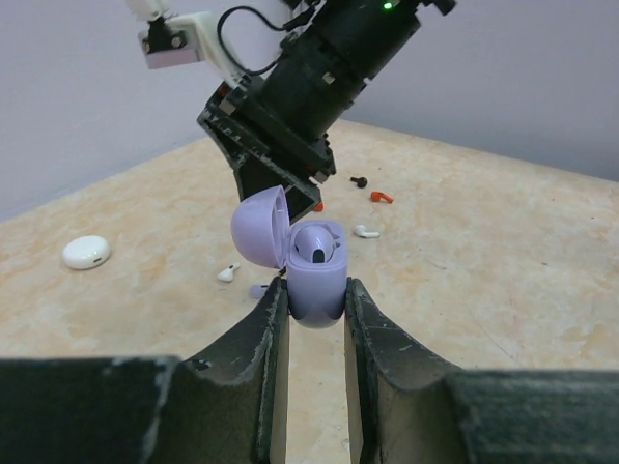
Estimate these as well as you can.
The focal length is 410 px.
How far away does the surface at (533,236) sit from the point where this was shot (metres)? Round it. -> Its depth is about 0.50 m.
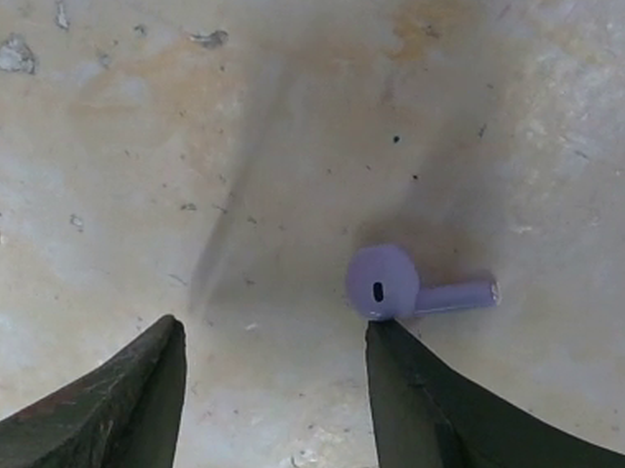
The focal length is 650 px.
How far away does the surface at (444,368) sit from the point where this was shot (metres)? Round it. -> Its depth is about 0.11 m.
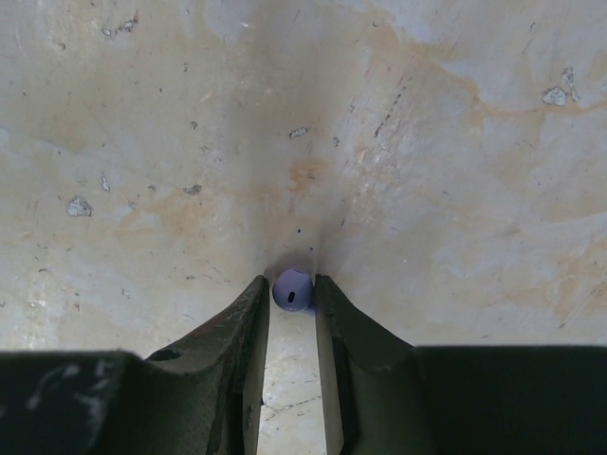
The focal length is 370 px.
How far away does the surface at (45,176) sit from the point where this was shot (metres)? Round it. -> Its depth is about 0.13 m.
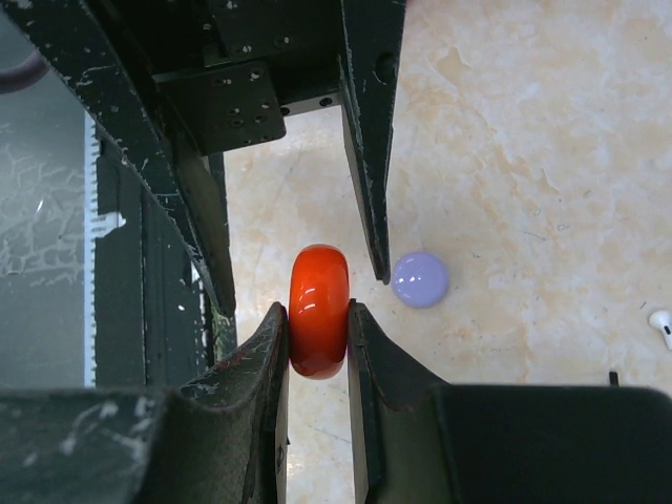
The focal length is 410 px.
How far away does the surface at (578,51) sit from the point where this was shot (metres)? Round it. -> Its depth is about 0.39 m.
